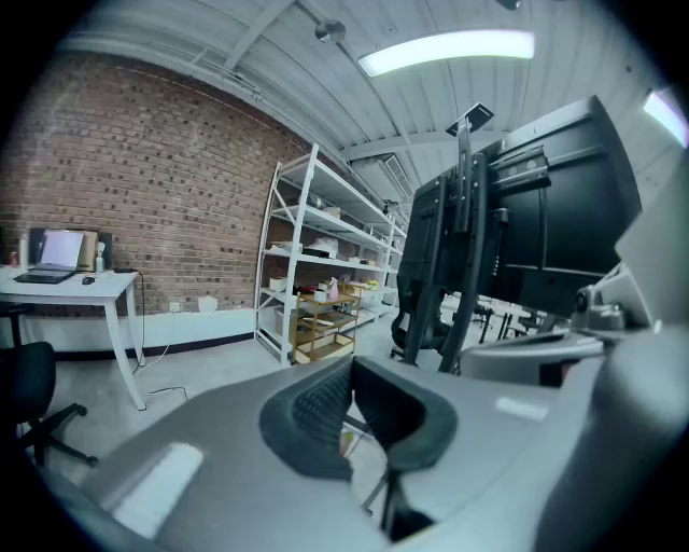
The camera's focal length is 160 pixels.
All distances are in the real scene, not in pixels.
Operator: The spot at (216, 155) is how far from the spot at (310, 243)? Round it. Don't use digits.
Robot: One hundred forty-five centimetres
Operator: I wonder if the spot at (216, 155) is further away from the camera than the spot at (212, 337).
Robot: No
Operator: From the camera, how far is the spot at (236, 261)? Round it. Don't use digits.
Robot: One hundred forty-four centimetres
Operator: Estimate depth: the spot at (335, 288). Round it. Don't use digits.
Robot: One hundred fifty-five centimetres
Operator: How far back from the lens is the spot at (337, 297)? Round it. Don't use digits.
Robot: One hundred sixty-three centimetres
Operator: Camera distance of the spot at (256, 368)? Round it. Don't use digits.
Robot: One hundred twenty-two centimetres
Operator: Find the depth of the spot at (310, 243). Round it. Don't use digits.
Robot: Two hundred fourteen centimetres
